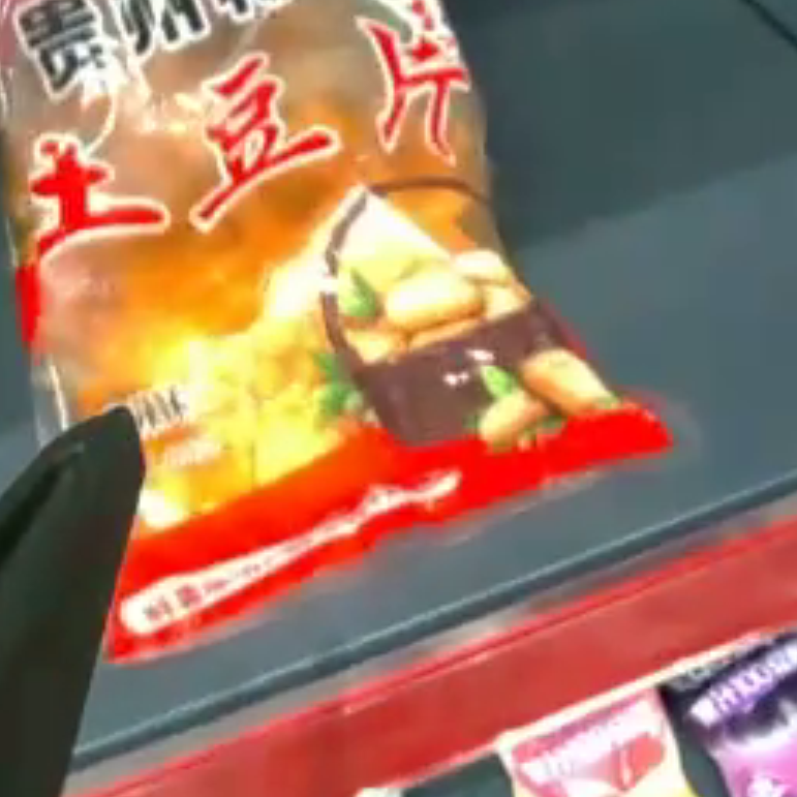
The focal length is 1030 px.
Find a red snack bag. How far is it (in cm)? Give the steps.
Position in the image: (209, 69)
Endpoints: (20, 272), (470, 87)
Size in pixels = √((470 - 20)² + (272 - 87)²) = 487 px
Actual size ≈ 14.3 cm
Depth = focal length × actual size / size in pixels = 1030 × 14.3 / 487 = 30.2 cm
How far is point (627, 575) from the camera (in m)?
0.299
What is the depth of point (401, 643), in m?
0.290
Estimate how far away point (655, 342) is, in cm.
34.9
